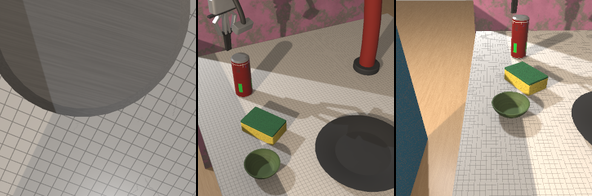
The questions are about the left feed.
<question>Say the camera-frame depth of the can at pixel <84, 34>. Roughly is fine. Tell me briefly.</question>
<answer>Looks like 3 inches.</answer>
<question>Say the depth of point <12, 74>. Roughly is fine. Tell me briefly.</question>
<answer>Looks like 3 inches.</answer>
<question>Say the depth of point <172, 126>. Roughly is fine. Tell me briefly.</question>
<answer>Looks like 10 inches.</answer>
